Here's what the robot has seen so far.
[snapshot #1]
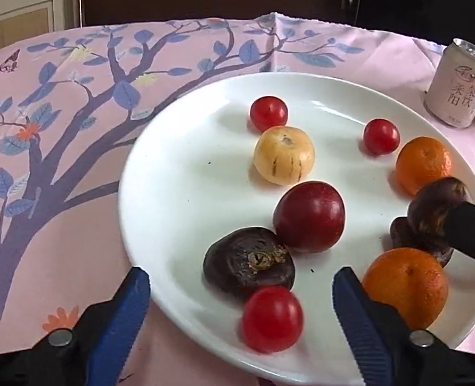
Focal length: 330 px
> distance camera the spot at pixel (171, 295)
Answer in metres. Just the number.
0.15
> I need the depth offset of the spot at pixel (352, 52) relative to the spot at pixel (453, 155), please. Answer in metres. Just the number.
0.17
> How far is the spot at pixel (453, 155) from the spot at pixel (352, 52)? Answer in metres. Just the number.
0.24
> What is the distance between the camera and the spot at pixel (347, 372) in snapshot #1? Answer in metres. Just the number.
0.13
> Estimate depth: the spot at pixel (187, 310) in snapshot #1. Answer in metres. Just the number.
0.14
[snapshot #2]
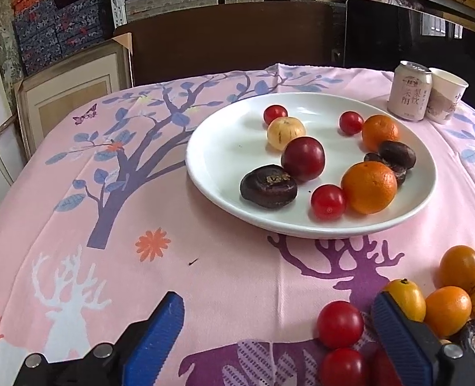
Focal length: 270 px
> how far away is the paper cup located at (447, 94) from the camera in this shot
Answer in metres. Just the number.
0.32
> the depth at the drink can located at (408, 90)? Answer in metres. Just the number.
0.33
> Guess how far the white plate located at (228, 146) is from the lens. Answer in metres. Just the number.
0.31
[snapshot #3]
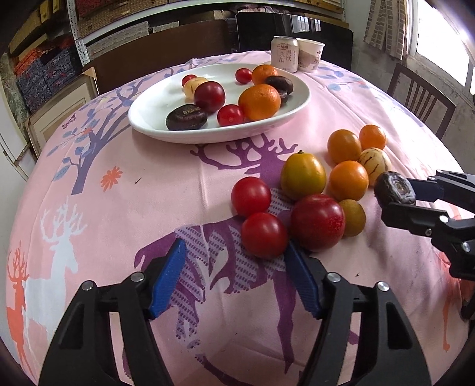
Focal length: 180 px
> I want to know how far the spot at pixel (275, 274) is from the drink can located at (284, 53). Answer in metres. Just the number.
0.41
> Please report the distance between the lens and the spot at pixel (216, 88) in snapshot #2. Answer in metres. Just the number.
0.46
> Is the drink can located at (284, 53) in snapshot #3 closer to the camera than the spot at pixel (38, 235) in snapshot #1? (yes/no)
no
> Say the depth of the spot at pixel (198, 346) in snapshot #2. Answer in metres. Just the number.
0.16
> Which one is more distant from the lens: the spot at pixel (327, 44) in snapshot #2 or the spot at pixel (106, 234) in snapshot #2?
spot at pixel (327, 44) in snapshot #2
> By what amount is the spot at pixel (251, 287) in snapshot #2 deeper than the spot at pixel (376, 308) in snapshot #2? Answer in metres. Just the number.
0.09
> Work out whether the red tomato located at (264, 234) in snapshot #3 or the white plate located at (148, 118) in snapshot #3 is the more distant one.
white plate
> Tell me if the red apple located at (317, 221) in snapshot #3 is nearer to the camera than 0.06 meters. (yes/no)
no
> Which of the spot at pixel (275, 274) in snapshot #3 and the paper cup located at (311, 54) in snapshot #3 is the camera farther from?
paper cup located at (311, 54) in snapshot #3
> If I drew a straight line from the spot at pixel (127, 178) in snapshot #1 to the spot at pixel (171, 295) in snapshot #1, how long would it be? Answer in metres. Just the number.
0.08
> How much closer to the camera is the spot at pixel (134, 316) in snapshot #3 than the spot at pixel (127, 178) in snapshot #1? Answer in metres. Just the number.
0.14
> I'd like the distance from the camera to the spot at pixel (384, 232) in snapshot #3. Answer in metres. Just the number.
0.12
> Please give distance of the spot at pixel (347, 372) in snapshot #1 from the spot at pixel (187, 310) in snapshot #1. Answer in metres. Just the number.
0.08
